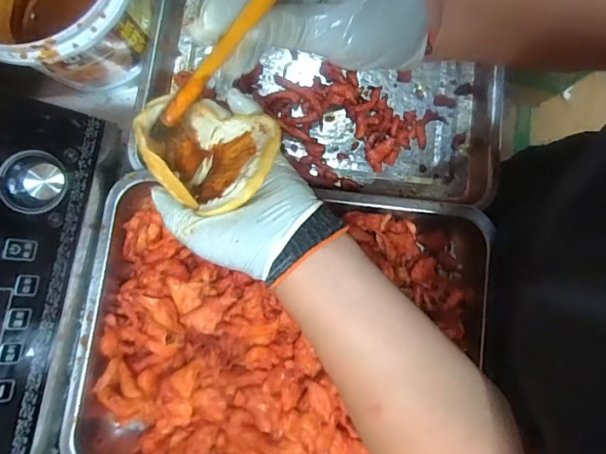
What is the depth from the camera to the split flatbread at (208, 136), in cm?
37.5
